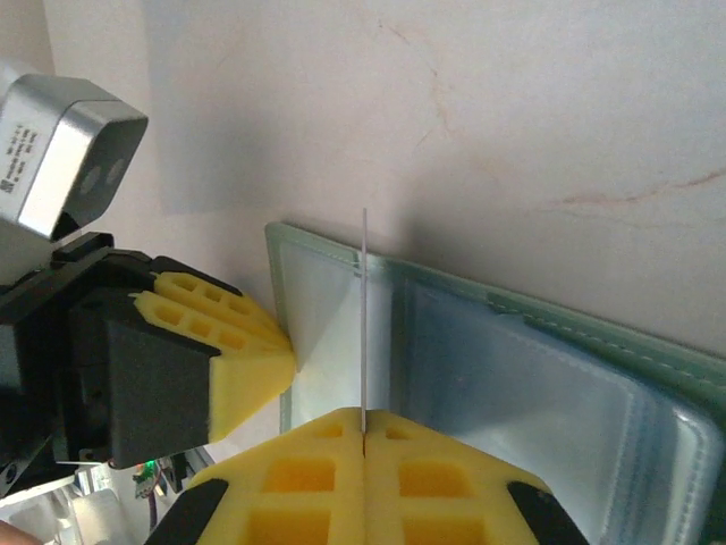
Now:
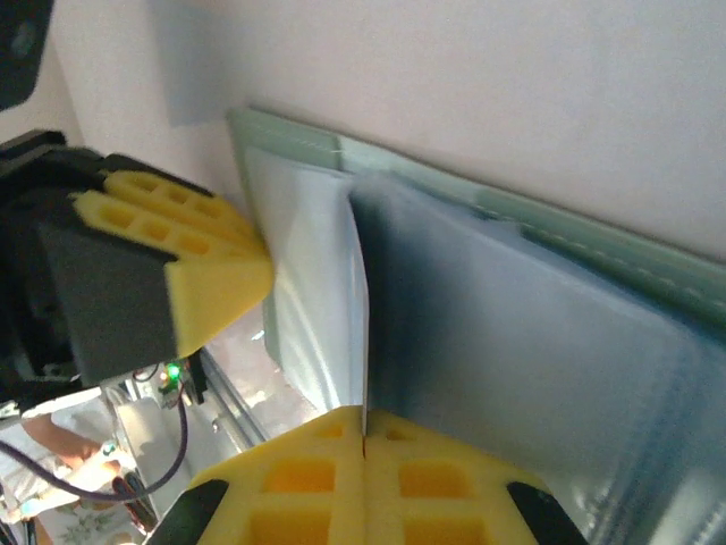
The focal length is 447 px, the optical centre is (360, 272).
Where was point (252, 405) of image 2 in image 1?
hidden
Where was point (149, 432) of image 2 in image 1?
[105, 529]
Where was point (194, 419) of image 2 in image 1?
[165, 511]
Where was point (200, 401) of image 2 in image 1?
[178, 489]
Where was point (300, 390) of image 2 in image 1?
hidden
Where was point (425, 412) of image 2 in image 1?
hidden
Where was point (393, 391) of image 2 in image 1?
hidden
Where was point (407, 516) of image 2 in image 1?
on the gripper
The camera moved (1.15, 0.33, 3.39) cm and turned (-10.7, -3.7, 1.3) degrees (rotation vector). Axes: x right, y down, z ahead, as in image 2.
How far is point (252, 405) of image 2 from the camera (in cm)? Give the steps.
In image 1: hidden, so can't triangulate
Estimated depth ≈ 27.2 cm
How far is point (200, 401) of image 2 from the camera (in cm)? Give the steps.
In image 1: (178, 489)
Lens distortion: small
Corrected for the turn = (178, 489) rotated by (10.7, 3.7, -1.3) degrees = (225, 393)
Disparity in x = 225 - 200 = 25 px
Pixels from centre = 225 - 360 = -135 px
Depth = (focal length × move right - pixels from centre × move ahead) / disparity = (447 × 1.15 - (-135) × 3.39) / 25 = (514.05 - (-457.65)) / 25 = 971.7 / 25 = 38.9 cm
